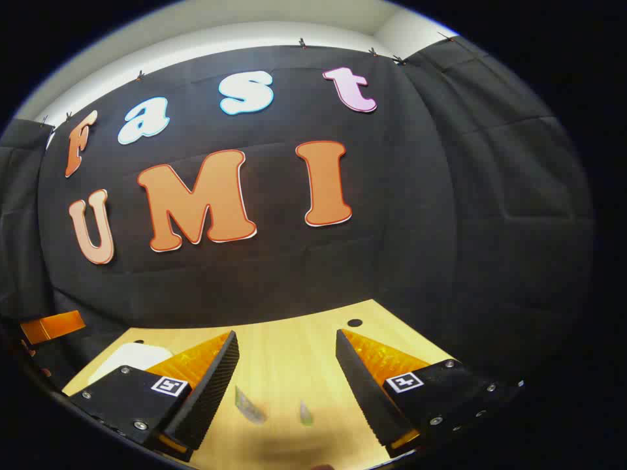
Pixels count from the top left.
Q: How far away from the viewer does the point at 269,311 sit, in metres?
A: 0.674 m
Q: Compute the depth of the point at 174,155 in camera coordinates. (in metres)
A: 0.491 m
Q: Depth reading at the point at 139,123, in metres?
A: 0.425 m
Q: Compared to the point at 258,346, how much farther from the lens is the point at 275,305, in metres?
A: 0.137 m
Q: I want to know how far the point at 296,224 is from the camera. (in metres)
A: 0.634 m
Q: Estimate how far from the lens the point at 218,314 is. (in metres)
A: 0.629 m
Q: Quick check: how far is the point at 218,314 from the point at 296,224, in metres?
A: 0.447 m
